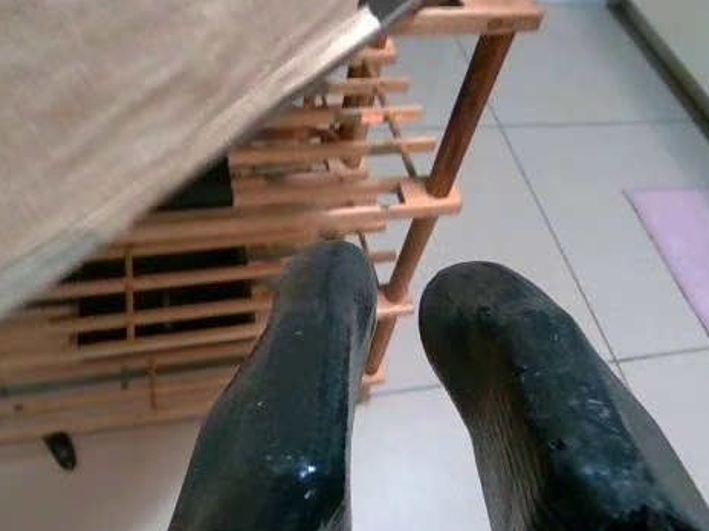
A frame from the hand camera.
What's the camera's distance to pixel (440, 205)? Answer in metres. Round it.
Around 0.53 m.
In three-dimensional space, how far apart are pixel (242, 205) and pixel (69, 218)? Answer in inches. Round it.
Around 11 in.
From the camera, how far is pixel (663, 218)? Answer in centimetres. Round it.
Around 109 cm.
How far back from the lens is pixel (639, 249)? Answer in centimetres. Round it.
Around 104 cm.
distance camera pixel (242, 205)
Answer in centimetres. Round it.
Around 48 cm.
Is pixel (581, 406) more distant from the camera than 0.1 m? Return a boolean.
False
